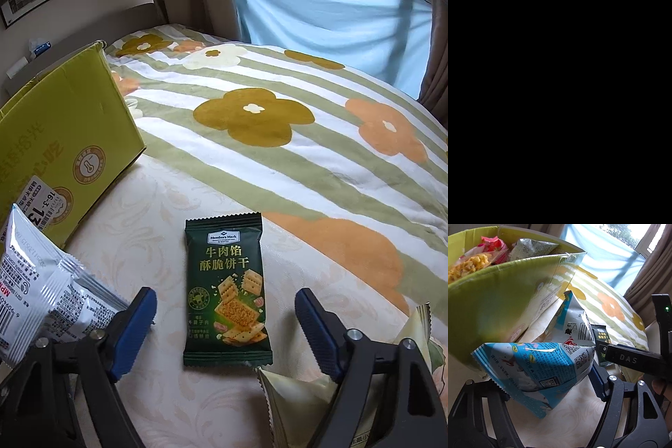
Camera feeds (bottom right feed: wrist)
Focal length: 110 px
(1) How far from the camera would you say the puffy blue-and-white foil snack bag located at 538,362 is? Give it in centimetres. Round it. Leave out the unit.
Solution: 6
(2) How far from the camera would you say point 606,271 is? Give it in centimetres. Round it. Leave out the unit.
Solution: 107
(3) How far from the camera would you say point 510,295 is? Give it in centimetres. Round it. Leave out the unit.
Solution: 6
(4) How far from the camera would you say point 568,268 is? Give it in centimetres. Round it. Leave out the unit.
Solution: 13
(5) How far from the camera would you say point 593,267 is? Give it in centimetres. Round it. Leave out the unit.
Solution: 111
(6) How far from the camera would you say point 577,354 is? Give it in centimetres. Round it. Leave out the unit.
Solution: 7
